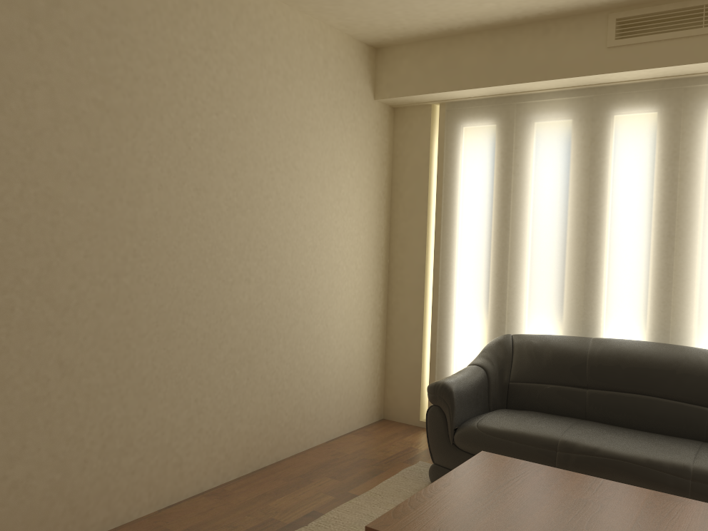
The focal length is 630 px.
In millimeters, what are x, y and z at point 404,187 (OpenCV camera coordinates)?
(412, -640, 5178)

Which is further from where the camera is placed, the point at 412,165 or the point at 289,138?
the point at 412,165

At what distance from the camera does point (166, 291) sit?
3417mm

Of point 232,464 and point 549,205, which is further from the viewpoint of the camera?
point 549,205

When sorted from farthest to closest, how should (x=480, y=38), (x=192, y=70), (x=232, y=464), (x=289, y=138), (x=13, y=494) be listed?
(x=480, y=38) > (x=289, y=138) > (x=232, y=464) > (x=192, y=70) > (x=13, y=494)

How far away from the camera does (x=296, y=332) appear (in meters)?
4.34

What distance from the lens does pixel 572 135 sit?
14.4 ft

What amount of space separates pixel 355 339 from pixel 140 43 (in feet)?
8.74

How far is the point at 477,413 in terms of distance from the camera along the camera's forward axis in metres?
4.05

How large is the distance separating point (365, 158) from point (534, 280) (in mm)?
1579

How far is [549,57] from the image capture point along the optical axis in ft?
13.7

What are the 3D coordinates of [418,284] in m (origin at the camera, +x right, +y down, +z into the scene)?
(0.52, 0.15, 5.12)

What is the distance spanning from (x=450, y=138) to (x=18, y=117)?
123 inches

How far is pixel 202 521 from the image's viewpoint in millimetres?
3331

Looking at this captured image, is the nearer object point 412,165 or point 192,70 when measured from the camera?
point 192,70

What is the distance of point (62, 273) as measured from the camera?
293 cm

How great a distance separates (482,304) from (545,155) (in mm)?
1186

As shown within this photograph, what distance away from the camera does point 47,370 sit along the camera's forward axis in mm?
2892

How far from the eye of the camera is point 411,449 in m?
4.56

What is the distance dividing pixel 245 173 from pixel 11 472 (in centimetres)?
200

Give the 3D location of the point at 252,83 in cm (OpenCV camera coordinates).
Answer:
(-62, -111, 387)

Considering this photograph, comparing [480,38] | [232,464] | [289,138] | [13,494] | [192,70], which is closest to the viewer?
[13,494]

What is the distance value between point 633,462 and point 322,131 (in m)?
2.84
